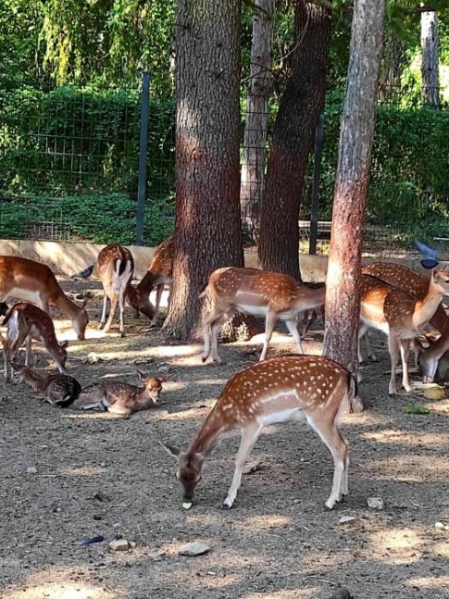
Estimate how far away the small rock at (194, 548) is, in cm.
568.4
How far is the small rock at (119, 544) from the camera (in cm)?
570.9
